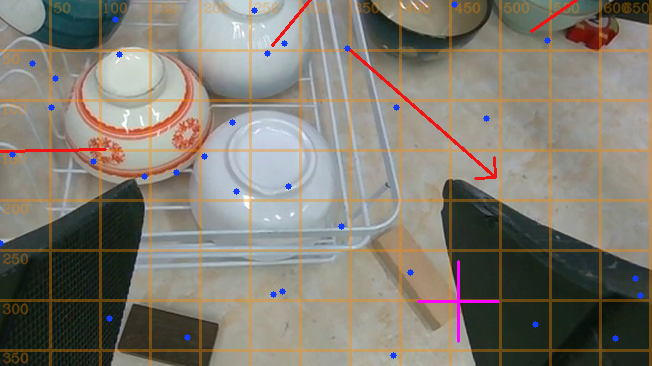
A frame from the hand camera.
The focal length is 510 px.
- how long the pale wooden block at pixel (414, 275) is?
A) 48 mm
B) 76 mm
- B) 76 mm
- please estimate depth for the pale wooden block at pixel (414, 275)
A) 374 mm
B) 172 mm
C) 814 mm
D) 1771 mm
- A) 374 mm
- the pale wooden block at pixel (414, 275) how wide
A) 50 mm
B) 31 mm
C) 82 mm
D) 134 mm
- B) 31 mm
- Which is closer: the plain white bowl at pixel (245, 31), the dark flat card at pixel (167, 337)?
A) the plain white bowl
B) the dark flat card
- B) the dark flat card
